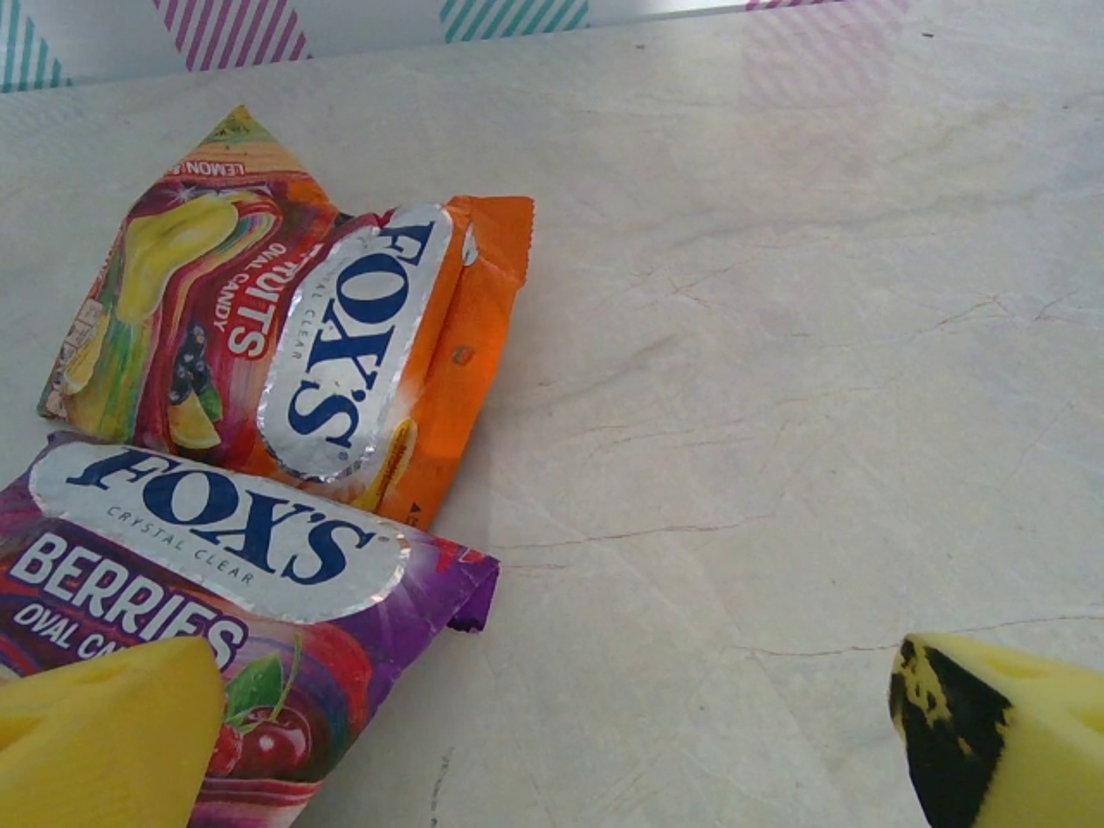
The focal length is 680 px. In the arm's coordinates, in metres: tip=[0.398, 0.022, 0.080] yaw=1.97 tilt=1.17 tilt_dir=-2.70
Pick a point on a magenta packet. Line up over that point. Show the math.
Magenta packet: at (226, 571)
Spot straight below the gripper: (590, 786)
Error right in the image ≈ -0.075 m
Error up in the image ≈ 0.037 m
Image right, in the arm's axes = (cos(yaw), sin(yaw)) = (cos(1.97), sin(1.97)) = (-0.389, 0.921)
Image up, in the arm's axes = (-sin(yaw), cos(yaw)) = (-0.921, -0.389)
Move = error right × image right + error up × image up = -0.075 × (-0.389, 0.921) + 0.037 × (-0.921, -0.389) = (-0.005, -0.083) m
Target = tip + move = (0.398, 0.022) + (-0.005, -0.083) = (0.393, -0.061) m
Distance to move = √((-0.005)² + (-0.083)²) = 0.083 m
Already lined up (within 0.02 m)? 0.083 ≥ 0.02, so no
